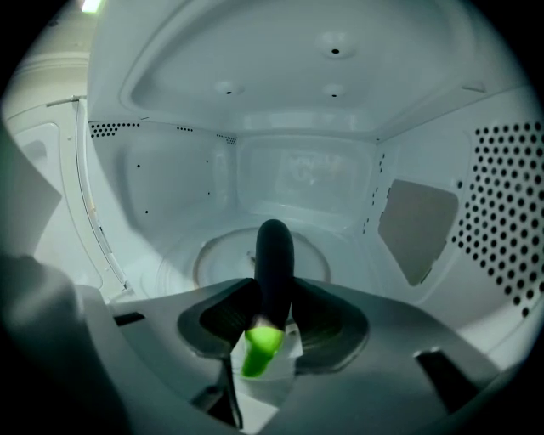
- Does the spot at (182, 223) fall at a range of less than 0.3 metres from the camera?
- Yep.
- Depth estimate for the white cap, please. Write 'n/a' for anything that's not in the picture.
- n/a
